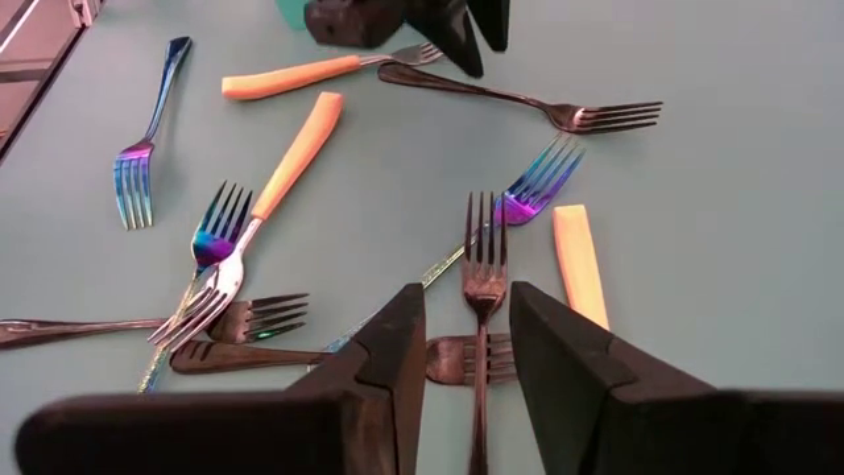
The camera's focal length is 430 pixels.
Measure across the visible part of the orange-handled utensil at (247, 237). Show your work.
Actual size ≈ 20.1 cm
Endpoints: (170, 348), (342, 103)
Size in pixels = √((342 − 170)² + (348 − 103)²) = 299 px
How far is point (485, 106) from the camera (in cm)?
31.3
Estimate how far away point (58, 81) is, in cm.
38.4
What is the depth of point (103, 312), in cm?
26.6
